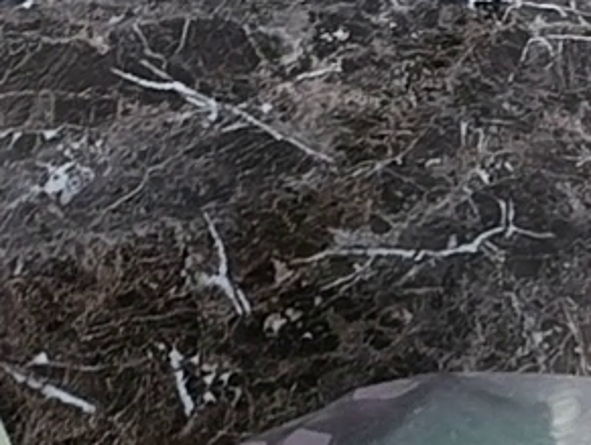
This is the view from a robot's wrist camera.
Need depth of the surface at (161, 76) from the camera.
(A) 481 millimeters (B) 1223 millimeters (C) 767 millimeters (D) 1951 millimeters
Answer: A
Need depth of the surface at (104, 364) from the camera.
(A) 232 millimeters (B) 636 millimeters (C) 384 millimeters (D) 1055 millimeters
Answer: C
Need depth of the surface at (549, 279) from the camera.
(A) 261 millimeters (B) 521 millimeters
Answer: B
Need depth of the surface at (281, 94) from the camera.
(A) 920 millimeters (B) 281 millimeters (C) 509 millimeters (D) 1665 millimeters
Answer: C
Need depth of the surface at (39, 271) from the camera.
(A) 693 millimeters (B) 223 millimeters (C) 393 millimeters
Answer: C
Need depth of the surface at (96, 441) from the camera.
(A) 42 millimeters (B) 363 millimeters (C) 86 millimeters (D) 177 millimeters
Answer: B
